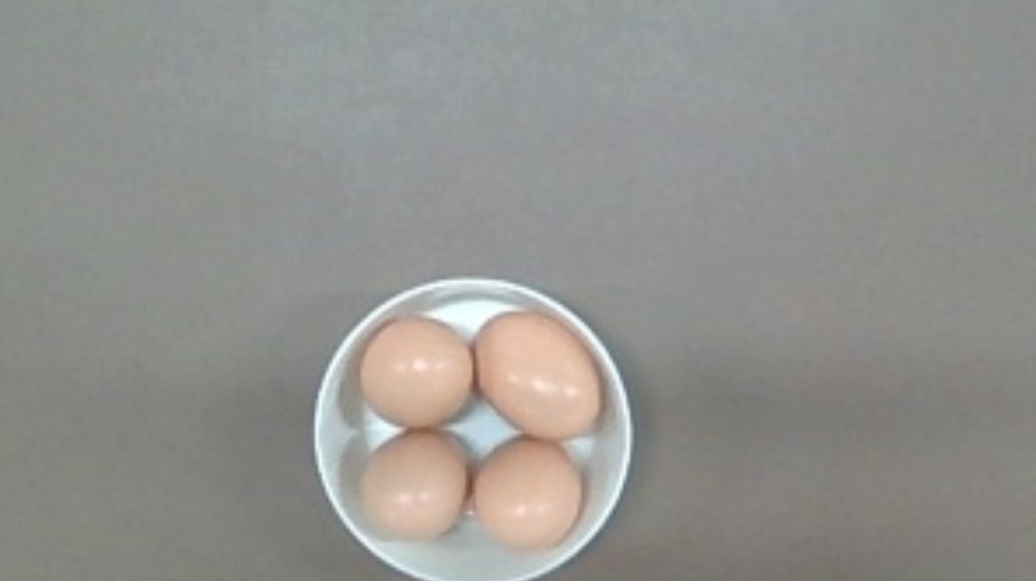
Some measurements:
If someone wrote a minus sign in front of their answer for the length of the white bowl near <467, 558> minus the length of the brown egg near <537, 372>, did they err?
yes
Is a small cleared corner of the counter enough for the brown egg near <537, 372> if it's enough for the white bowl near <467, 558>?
yes
